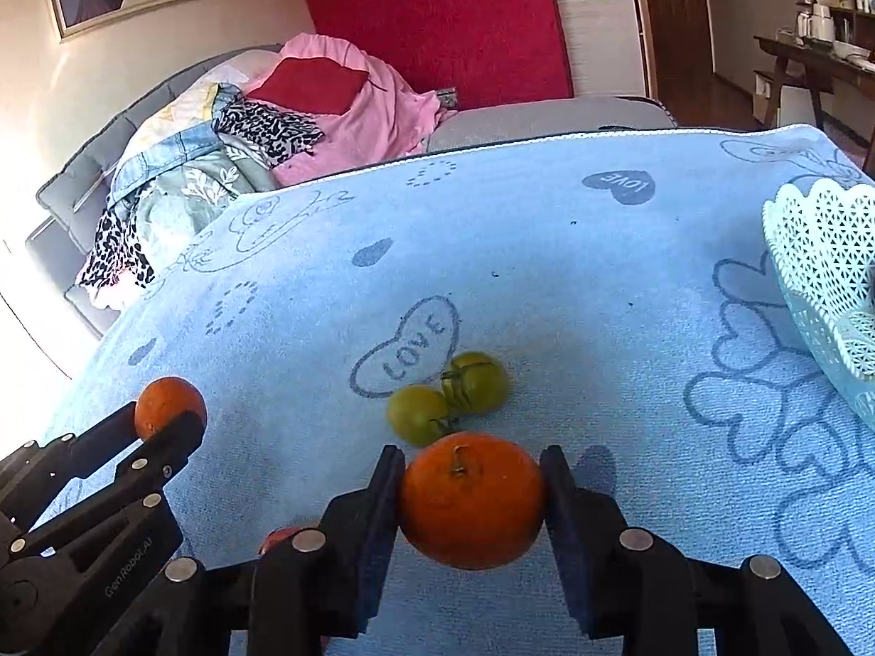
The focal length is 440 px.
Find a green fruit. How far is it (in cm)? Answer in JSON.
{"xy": [475, 382], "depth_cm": 18.8}
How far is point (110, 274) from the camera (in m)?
1.09
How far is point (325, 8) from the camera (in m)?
2.40
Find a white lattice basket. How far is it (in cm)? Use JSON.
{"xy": [827, 241], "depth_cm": 18.8}
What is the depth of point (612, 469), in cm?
16.7
